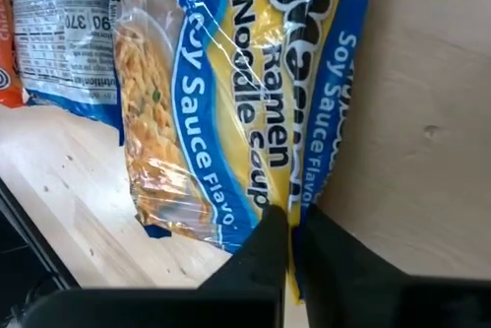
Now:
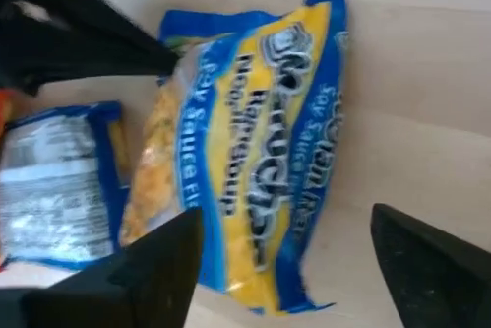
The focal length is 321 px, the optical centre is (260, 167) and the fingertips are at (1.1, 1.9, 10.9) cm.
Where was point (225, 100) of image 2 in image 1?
out of view
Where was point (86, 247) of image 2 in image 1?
[85, 85]
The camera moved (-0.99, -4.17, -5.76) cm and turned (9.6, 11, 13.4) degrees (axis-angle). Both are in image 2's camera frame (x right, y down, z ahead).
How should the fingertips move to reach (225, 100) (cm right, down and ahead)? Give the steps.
Same point in image 1: out of view, so can't triangulate
Depth by eye ≈ 14.4 cm
Right of the camera = (x − centre x) × depth / focal length = (225 − 260) × 14.4 / 321 = -1.6 cm
Down from the camera = (y − centre y) × depth / focal length = (100 − 167) × 14.4 / 321 = -3.0 cm
Offset = (right, down, depth) − fingertips = (-1.6, -3.0, 14.4) − (1.1, 1.9, 10.9) = (-2.7, -4.9, 3.5) cm
Would the fingertips close on that exact spot? no
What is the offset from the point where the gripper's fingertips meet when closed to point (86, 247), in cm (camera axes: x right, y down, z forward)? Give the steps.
Same point in image 1: (85, 85)
Lens distortion: small
With the camera's turn undone = (85, 85) rotated by (-9.6, -11, -13.4) degrees = (-11, 188)
Parallax in x = -11 − 86 = -97 px
Pixels from centre = -11 − 260 = -271 px
Depth = (focal length × move right − pixels from centre × move ahead) / parallax = (321 × (-0.99) − (-271) × (-5.76)) / (-97) = (-317.79 − 1560.96) / (-97) = -1878.75 / (-97) = 19.4 cm
Right of the camera = (x − centre x) × depth / focal length = (86 − 260) × 19.4 / 321 = -10.5 cm
Down from the camera = (y − centre y) × depth / focal length = (247 − 167) × 19.4 / 321 = 4.8 cm
Offset = (right, down, depth) − fingertips = (-10.5, 4.8, 19.4) − (1.1, 1.9, 10.9) = (-11.6, 2.9, 8.5) cm
Would the fingertips close on that exact spot? no
